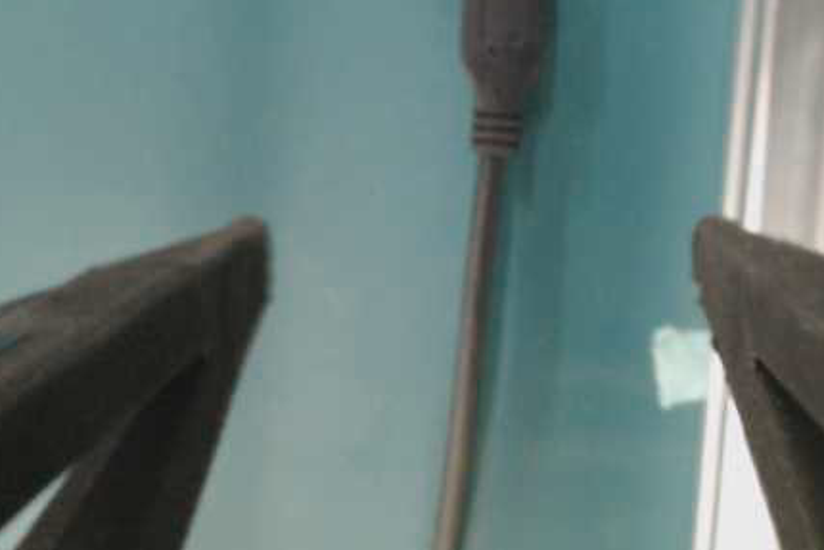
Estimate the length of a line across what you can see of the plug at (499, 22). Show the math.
Real size ≈ 1.7 cm
Opposite edges: (462, 22), (552, 22)
Apparent size = 552 - 462 = 90 px
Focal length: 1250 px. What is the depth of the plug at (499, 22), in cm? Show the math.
Depth = focal length · real size / apparent size = 1250 · 1.7 / 90 = 23.6 cm
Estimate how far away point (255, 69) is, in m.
0.241
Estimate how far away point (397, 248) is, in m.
0.249
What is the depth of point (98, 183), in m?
0.248
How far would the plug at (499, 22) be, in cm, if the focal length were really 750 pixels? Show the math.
Depth = focal length · real size / apparent size = 750 · 1.7 / 90 = 14.2 cm
